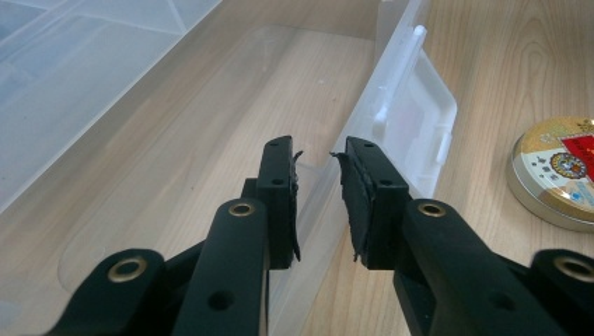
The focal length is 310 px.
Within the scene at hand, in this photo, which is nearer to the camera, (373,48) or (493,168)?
(493,168)

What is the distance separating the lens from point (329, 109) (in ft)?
0.837

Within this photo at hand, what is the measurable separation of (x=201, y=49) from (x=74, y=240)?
0.717 ft

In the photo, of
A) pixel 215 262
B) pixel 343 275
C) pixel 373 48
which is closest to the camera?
pixel 215 262

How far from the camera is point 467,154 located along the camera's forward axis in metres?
0.215

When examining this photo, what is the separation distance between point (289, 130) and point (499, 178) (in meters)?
0.154

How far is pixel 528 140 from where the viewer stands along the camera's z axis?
0.620 ft

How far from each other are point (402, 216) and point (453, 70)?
234mm

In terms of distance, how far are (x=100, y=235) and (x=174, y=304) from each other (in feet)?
0.637

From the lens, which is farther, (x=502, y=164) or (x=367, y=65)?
(x=367, y=65)

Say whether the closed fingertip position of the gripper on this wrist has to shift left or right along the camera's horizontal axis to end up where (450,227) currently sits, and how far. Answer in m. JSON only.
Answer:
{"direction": "right", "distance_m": 0.025}

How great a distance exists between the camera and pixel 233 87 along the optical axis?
286 mm

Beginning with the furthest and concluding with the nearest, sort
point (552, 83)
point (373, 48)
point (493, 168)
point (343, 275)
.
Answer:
point (373, 48) > point (552, 83) > point (493, 168) > point (343, 275)

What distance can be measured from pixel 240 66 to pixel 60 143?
17.9 cm

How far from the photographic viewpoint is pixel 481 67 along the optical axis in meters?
0.259

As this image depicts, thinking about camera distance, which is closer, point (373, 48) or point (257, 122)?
point (257, 122)

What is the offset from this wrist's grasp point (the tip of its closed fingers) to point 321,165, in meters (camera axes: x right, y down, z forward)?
(0.008, -0.004, 0.115)

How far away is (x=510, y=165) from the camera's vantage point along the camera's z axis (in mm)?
197

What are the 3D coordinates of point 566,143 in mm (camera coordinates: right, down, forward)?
(164, -15, 183)

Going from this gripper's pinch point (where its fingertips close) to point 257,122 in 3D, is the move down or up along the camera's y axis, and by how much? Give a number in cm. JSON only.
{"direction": "up", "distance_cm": 4.1}

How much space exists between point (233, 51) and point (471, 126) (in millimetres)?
237

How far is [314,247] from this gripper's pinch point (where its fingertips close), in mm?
94

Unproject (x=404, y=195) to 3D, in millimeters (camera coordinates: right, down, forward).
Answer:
(28, 7, 79)

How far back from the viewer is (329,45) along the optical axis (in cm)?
30.3

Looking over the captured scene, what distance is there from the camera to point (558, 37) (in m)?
0.268

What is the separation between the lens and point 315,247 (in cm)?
19.3

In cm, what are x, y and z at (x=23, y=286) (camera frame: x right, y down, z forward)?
(-18.6, 8.0, 20.6)
